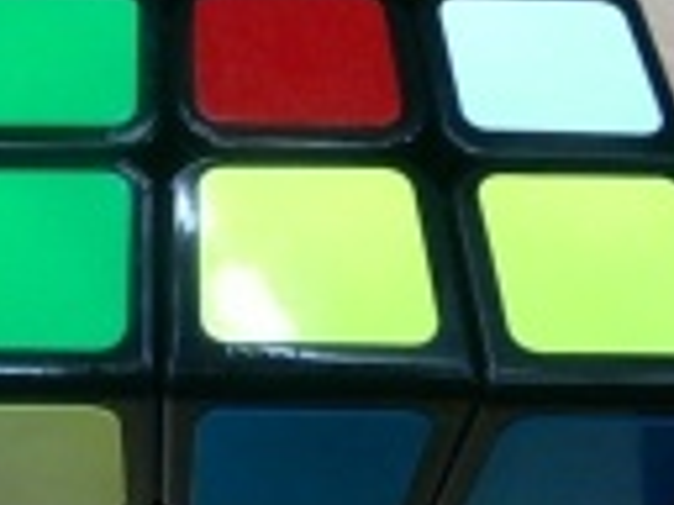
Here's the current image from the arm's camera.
Q1. Length of the straight line joining the surface at column 39, row 412 and the surface at column 460, row 18?
A1. 0.039 m

Q2. Give the depth of the surface at column 460, row 18 relative to the camera.
A2. 0.080 m

Q3. Can you tell how far the surface at column 39, row 412 is from the camera?
A3. 0.062 m

Q4. The surface at column 197, row 49 from the surface at column 576, row 218, distance?
A4. 0.026 m

Q5. What depth would a depth sensor at the camera report for the surface at column 492, row 160?
A5. 0.073 m

Q6. Along the viewing direction, how far away is the surface at column 323, row 192?
A6. 0.069 m

